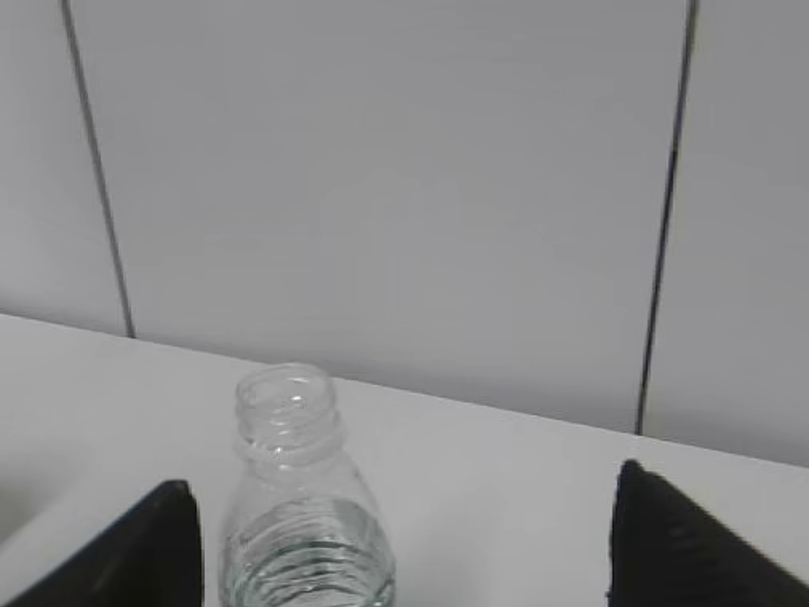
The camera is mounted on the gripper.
you're the gripper. is the bottle less than 6.9 centimeters from your fingertips? Return a boolean.
Answer:
false
